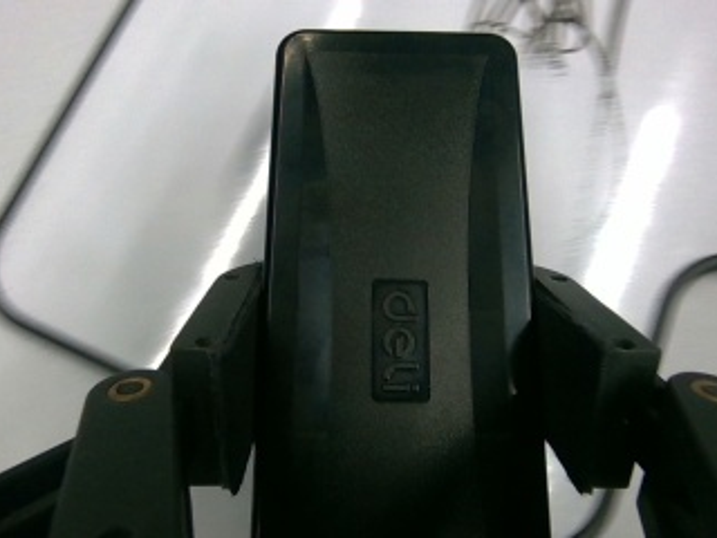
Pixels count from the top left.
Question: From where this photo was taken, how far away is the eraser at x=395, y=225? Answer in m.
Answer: approx. 0.081 meters

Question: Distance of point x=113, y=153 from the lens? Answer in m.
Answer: approx. 0.130 meters

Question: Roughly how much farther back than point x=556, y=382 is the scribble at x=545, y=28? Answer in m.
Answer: approx. 0.058 meters

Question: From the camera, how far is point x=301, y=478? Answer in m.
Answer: approx. 0.071 meters

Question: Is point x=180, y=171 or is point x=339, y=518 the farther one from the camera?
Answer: point x=180, y=171

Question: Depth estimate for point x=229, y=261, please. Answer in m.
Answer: approx. 0.123 meters

